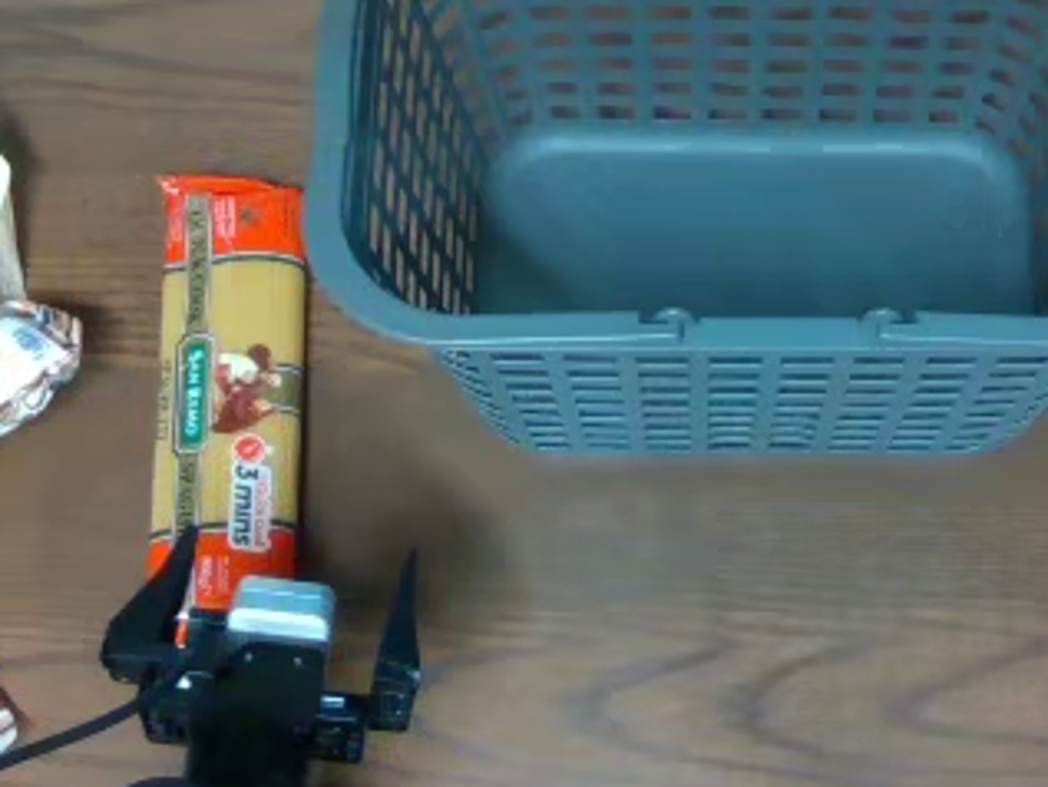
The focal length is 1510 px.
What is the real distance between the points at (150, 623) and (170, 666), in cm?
2.3
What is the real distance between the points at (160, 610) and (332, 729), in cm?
9.6
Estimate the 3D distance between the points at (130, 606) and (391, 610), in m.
0.119
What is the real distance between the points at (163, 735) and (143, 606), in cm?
7.1
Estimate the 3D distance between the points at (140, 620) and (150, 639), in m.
0.011
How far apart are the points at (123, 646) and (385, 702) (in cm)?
12.2
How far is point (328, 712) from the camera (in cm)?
69.3
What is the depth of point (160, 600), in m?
0.700
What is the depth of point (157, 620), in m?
0.691
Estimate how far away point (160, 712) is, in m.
0.696
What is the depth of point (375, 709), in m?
0.736
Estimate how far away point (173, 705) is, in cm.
68.7
